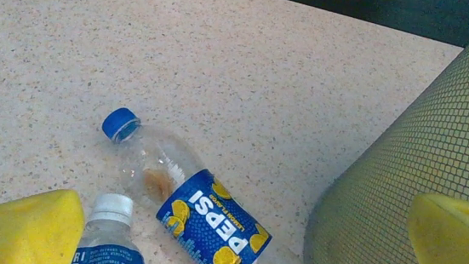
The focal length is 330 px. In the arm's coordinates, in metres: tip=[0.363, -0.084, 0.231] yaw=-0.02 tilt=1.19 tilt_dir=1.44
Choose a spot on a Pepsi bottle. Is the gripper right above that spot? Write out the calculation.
Pepsi bottle: at (210, 220)
Where the gripper would land: below the picture
Gap right in the picture ≈ 0.020 m
Gap up in the picture ≈ 0.048 m
Picture right, in the arm's axes = (cos(yaw), sin(yaw)) = (cos(-0.02), sin(-0.02)) = (1.000, -0.020)
Picture up, in the arm's axes = (-sin(yaw), cos(yaw)) = (0.020, 1.000)
Move = gap right * picture right + gap up * picture up = 0.020 * (1.000, -0.020) + 0.048 * (0.020, 1.000) = (0.021, 0.048) m
New position = tip + move = (0.363, -0.084) + (0.021, 0.048) = (0.384, -0.036) m
Distance to move = sqrt(0.021^2 + 0.048^2) = 0.052 m
Lined up (within 0.02 m)? 0.052 >= 0.02, so no
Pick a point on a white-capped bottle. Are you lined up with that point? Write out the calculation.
White-capped bottle: at (108, 249)
Where the gripper would land: below the picture
Gap right in the picture ≈ -0.046 m
Gap up in the picture ≈ 0.022 m
Picture right, in the arm's axes = (cos(yaw), sin(yaw)) = (cos(-0.02), sin(-0.02)) = (1.000, -0.020)
Picture up, in the arm's axes = (-sin(yaw), cos(yaw)) = (0.020, 1.000)
Move = gap right * picture right + gap up * picture up = -0.046 * (1.000, -0.020) + 0.022 * (0.020, 1.000) = (-0.046, 0.023) m
New position = tip + move = (0.363, -0.084) + (-0.046, 0.023) = (0.317, -0.061) m
Distance to move = sqrt((-0.046)^2 + 0.023^2) = 0.051 m
Lined up (within 0.02 m)? 0.051 >= 0.02, so no
